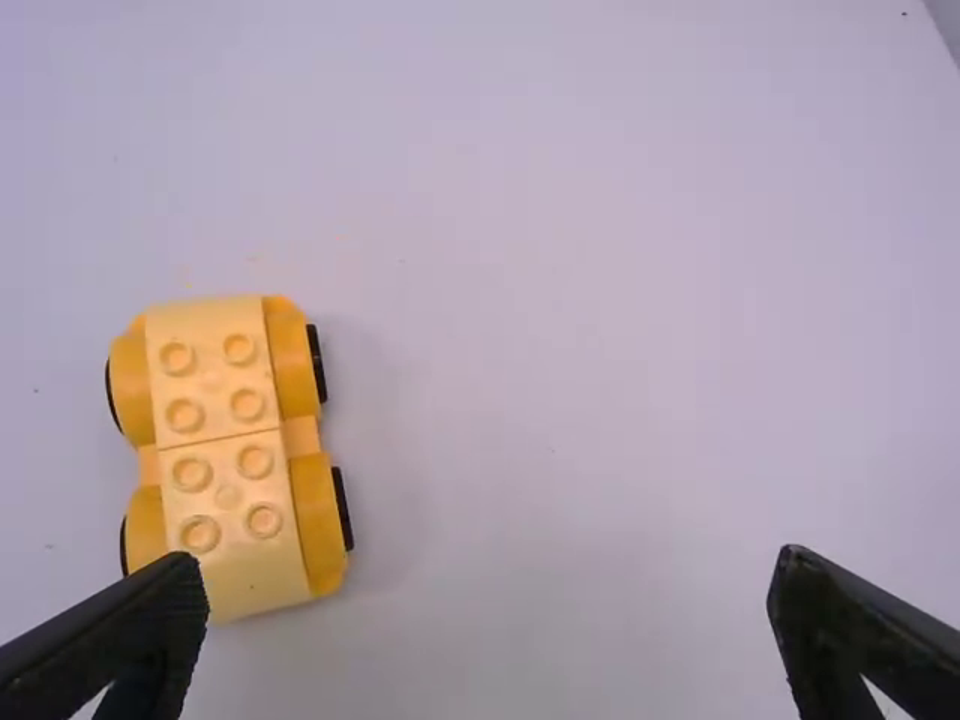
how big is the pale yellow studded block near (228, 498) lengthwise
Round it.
0.05 m
